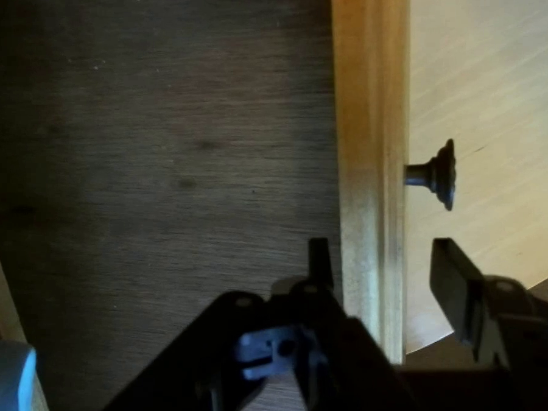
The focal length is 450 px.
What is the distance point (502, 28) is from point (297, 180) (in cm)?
28.1

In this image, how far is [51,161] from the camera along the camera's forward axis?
29.1 cm

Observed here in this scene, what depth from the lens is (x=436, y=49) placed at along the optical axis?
409mm

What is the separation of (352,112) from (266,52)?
3.95 inches

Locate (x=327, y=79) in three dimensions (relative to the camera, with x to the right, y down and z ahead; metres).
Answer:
(0.027, -0.063, 0.224)

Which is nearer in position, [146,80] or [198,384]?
[198,384]

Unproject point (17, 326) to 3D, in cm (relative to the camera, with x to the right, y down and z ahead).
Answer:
(-10.4, 4.9, 18.8)

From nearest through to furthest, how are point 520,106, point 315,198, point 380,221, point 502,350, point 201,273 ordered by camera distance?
point 502,350
point 380,221
point 315,198
point 201,273
point 520,106

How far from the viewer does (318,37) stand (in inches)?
8.60

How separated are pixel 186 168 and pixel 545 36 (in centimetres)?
34.0

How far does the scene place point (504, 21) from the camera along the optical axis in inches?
15.32

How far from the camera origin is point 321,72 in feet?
0.73

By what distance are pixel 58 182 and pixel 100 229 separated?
0.04m

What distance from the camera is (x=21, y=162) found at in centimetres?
29.8

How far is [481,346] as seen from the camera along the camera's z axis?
114mm

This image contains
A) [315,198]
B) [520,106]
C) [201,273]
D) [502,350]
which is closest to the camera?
[502,350]

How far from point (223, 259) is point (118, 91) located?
0.12m

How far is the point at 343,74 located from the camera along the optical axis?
0.462ft

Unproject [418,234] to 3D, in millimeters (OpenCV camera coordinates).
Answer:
(151, 30, 458)

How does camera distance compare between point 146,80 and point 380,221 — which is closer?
point 380,221

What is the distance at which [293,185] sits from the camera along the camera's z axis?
9.76 inches

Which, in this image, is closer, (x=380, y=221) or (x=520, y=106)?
(x=380, y=221)

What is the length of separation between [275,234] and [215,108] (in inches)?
3.10
